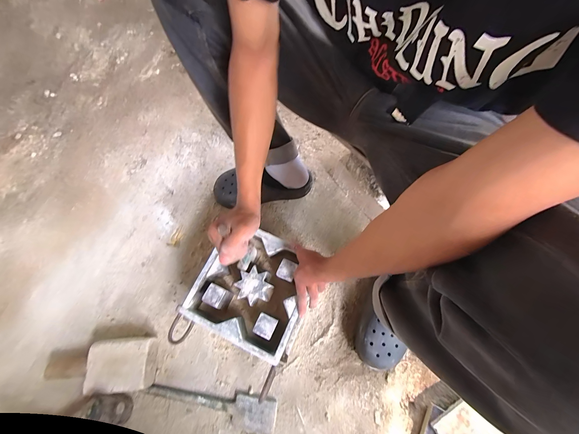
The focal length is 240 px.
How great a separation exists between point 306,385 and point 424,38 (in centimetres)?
65.0

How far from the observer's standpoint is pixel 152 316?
2.041ft

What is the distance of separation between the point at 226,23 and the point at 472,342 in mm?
512

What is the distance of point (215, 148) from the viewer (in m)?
0.771

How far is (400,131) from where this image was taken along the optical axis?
33.2 cm

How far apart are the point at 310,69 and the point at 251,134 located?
14.7cm

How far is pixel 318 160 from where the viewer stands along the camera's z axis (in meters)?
0.731

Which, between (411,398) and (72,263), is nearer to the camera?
(411,398)

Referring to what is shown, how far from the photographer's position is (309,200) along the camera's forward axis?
70.1 centimetres

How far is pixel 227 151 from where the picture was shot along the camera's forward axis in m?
0.761

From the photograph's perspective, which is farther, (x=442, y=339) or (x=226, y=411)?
(x=226, y=411)

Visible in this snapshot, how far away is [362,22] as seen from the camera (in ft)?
0.757

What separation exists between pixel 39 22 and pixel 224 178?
1212mm

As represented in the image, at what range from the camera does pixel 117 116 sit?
2.736 feet

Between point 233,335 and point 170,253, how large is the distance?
0.311m

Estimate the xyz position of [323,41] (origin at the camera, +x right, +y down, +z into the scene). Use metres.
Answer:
(0.053, -0.274, 0.379)

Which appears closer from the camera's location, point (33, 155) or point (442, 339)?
point (442, 339)

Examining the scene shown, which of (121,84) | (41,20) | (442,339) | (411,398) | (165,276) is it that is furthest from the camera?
(41,20)

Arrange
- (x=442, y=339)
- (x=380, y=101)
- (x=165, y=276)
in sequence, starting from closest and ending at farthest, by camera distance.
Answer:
(x=442, y=339)
(x=380, y=101)
(x=165, y=276)

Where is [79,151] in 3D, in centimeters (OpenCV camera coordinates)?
(-67.7, -21.1, 78.4)

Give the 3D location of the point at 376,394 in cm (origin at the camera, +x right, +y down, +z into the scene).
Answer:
(19.7, 40.2, 54.9)

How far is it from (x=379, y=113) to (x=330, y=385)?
0.577 m

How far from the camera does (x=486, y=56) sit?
16.5 cm
